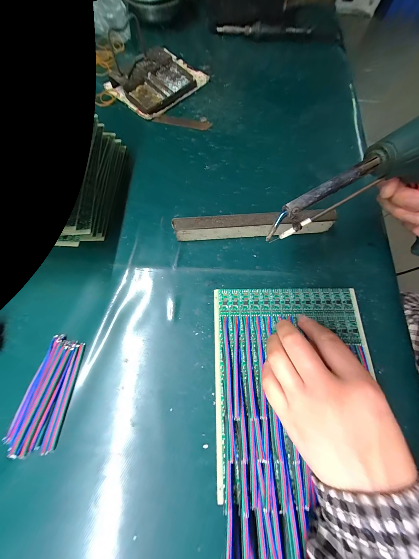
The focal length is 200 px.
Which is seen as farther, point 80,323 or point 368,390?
point 80,323

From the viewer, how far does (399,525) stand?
0.112 metres

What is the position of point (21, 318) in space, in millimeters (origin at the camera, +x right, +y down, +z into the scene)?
(-219, 45, 230)

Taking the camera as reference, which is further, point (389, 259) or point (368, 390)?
point (389, 259)

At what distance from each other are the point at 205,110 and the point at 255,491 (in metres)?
0.504

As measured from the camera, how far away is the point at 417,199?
187 mm

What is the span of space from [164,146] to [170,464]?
0.414m

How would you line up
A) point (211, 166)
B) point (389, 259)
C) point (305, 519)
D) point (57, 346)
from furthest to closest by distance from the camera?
1. point (211, 166)
2. point (389, 259)
3. point (57, 346)
4. point (305, 519)

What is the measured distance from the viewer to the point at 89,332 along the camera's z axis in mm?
225

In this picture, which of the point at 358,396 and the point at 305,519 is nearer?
the point at 358,396

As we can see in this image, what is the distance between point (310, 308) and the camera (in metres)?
0.228

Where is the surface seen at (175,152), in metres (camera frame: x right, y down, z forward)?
(-0.054, -0.201, 0.315)

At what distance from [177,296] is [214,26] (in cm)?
54.8

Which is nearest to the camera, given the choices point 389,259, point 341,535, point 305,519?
point 341,535

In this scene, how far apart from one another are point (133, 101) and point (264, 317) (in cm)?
40.2

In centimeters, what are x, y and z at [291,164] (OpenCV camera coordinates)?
(12.9, -18.2, 31.2)

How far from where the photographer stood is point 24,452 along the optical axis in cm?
18.3

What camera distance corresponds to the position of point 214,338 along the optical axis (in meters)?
0.221

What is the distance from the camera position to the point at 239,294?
233 millimetres

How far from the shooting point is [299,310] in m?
0.226

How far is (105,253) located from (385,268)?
0.358 m

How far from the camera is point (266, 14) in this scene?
0.415m

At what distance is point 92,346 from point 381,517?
26.2cm
